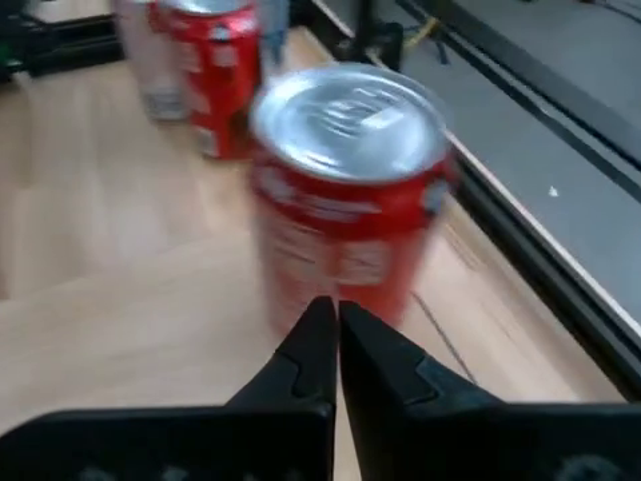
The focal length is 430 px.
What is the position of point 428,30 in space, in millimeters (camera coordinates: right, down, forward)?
(581, -1141, 2352)

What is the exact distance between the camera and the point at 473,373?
25.3 cm

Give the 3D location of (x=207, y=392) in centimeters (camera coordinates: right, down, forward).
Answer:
(-5.2, 6.9, 19.5)

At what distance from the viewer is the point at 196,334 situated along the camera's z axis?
214 mm

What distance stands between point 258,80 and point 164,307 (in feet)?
0.599

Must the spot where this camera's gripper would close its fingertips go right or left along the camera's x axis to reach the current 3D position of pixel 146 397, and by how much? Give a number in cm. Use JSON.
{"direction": "left", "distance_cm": 8.6}

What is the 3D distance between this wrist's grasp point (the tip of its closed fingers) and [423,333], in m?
0.171

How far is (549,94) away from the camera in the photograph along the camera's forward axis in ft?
6.562

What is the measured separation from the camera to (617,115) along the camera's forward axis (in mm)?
1906

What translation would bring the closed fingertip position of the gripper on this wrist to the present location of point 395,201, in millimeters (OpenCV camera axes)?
(17, -31, 26)

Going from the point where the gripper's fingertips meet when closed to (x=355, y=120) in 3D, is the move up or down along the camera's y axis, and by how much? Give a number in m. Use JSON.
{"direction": "up", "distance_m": 0.059}

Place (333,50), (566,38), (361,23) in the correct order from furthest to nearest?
1. (566,38)
2. (333,50)
3. (361,23)

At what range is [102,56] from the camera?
454mm

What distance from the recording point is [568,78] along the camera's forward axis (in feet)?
6.862

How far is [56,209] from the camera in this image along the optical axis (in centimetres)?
32.1

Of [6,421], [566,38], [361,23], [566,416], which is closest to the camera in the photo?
[566,416]

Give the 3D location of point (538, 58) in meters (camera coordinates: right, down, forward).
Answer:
(1.100, -0.921, 2.205)

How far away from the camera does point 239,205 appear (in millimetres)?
330

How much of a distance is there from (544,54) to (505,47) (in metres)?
0.192

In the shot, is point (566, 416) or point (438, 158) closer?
point (566, 416)

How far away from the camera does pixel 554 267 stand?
0.289m

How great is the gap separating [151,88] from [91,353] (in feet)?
0.812

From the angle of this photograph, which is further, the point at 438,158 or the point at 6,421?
the point at 6,421

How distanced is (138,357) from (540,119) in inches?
80.83

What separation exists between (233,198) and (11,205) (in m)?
0.172

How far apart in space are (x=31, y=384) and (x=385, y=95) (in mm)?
201

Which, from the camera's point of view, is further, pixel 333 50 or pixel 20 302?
pixel 333 50
